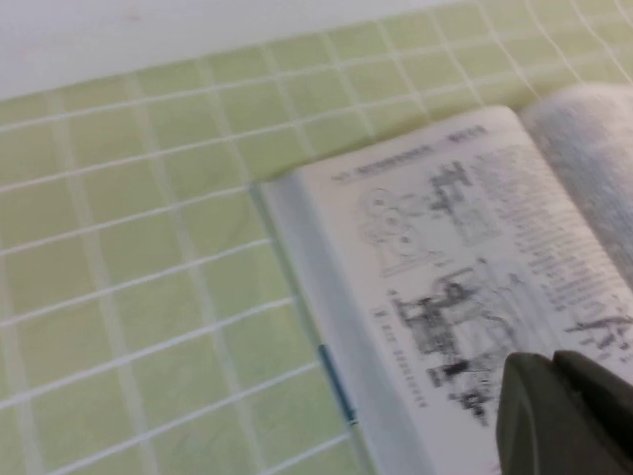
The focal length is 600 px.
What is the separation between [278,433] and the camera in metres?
0.311

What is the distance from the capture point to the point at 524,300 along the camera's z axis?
0.364 meters

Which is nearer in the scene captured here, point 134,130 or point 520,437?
point 520,437

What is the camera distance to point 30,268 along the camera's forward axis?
332 millimetres

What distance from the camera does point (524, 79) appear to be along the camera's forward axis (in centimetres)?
49.4

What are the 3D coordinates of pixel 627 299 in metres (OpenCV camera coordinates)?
(0.190, 0.038, 0.373)

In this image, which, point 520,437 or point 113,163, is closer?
point 520,437

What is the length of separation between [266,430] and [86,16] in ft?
0.821

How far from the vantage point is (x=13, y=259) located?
0.333m

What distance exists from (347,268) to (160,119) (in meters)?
0.160

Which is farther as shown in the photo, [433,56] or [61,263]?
[433,56]

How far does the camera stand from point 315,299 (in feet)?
1.142

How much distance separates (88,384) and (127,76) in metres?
0.204

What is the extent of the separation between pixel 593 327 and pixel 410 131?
17.8 centimetres

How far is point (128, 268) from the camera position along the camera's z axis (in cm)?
34.2

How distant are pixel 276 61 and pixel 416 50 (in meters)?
0.116

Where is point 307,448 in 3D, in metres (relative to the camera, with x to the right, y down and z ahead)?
(-0.005, 0.108, 0.310)

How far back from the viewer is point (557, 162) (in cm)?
41.7

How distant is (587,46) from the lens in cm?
53.4

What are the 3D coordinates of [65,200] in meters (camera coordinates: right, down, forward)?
(-0.148, -0.022, 0.357)

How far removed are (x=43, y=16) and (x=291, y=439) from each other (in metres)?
0.263

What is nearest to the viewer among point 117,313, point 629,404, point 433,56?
point 629,404

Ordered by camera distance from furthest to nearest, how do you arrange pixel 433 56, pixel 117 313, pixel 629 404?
pixel 433 56 → pixel 117 313 → pixel 629 404
